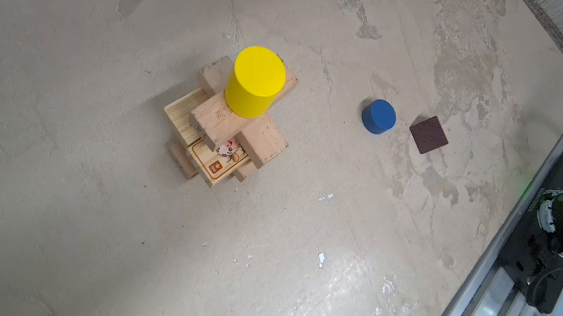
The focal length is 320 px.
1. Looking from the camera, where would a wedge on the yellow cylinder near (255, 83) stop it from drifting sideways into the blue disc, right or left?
right
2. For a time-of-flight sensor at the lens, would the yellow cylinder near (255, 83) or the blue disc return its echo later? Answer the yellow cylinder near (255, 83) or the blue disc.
the blue disc
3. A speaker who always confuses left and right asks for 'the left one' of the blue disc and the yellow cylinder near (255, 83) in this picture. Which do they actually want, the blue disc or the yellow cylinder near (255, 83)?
the blue disc
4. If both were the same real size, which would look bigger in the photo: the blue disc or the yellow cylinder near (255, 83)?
the yellow cylinder
